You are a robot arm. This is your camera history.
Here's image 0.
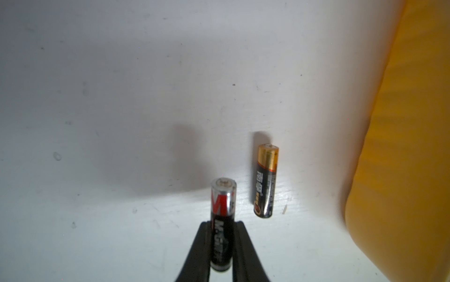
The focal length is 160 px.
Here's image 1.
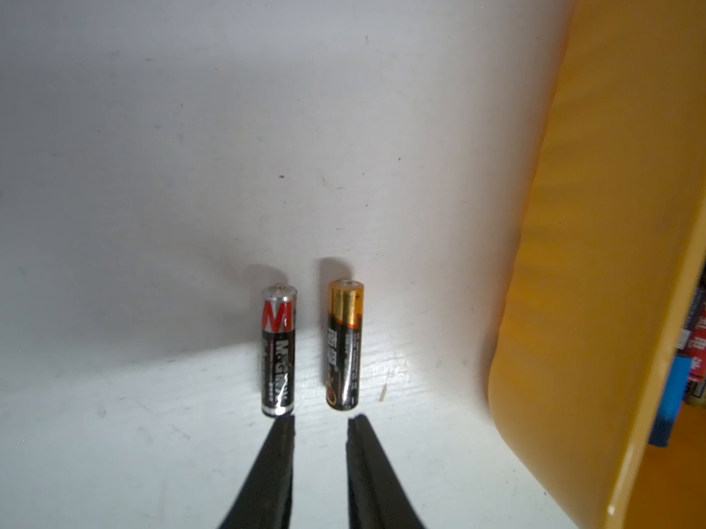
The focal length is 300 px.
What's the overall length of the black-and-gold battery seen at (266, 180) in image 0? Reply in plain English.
Best guess, 4.9 centimeters.

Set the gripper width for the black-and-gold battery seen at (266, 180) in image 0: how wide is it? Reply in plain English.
Probably around 1.3 centimeters.

